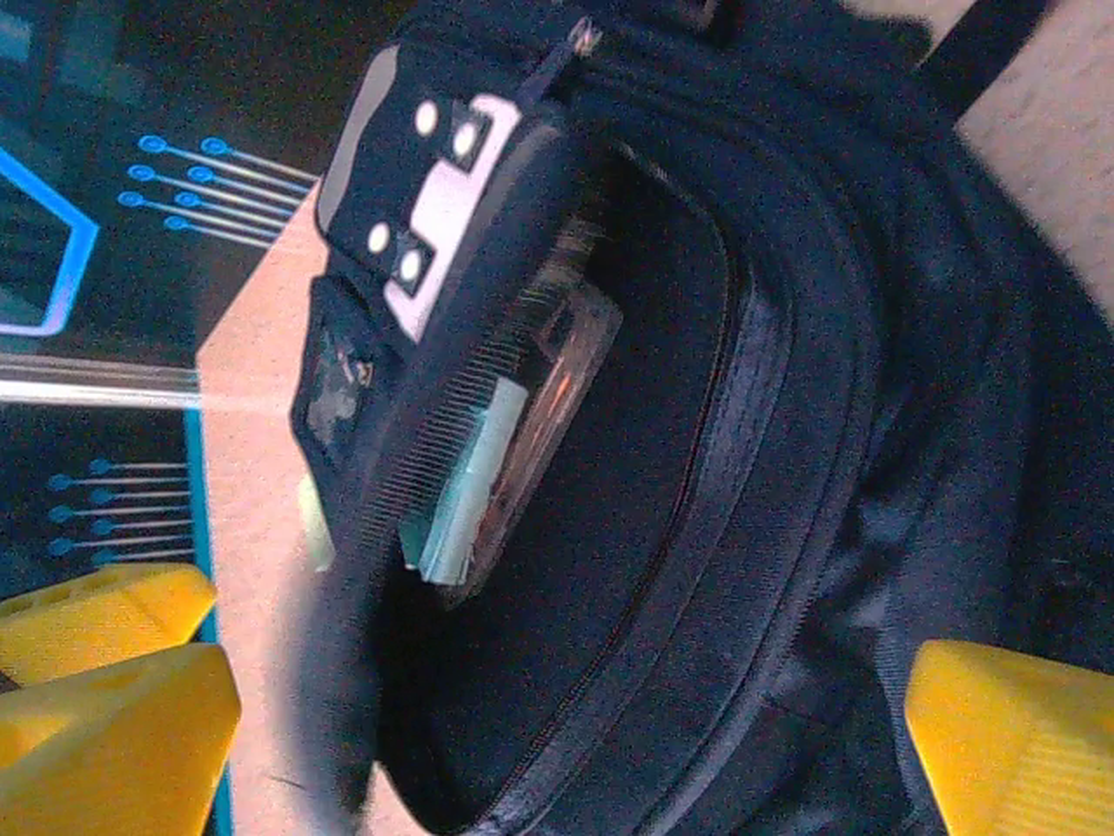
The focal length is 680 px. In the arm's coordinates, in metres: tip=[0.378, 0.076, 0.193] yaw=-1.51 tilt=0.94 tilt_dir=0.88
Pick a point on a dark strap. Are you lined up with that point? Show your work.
Dark strap: at (993, 33)
Where the gripper would land, going straight down: (855, 605)
Error right in the picture ≈ 0.023 m
Error up in the picture ≈ 0.172 m
Picture right, in the arm's axes = (cos(yaw), sin(yaw)) = (cos(-1.51), sin(-1.51)) = (0.061, -0.998)
Picture up, in the arm's axes = (-sin(yaw), cos(yaw)) = (0.998, 0.061)
Move = error right × picture right + error up × picture up = 0.023 × (0.061, -0.998) + 0.172 × (0.998, 0.061) = (0.173, -0.012) m
Goal = tip + move = (0.378, 0.076) + (0.173, -0.012) = (0.551, 0.064) m
Length of the move = √(0.173² + (-0.012)²) = 0.173 m
Lined up (within 0.02 m)? 0.173 ≥ 0.02, so no
